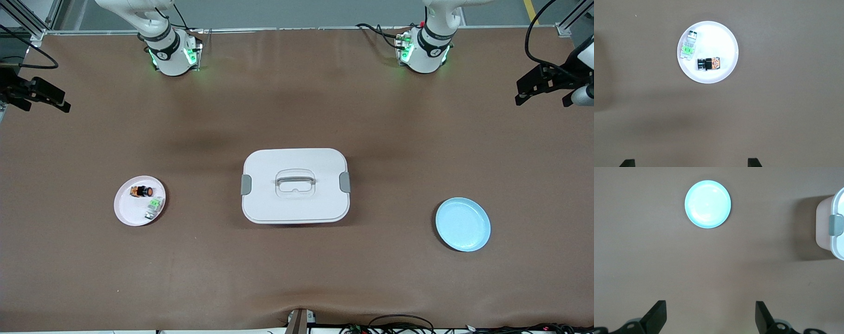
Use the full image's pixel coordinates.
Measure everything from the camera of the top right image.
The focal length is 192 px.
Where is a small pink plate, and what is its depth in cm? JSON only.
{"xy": [718, 35], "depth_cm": 57.6}
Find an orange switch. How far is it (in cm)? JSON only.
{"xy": [710, 63], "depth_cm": 57.4}
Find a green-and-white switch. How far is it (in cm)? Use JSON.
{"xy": [689, 48], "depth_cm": 56.0}
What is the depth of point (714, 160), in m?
0.650
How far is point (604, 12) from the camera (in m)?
0.577
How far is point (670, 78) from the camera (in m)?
0.607
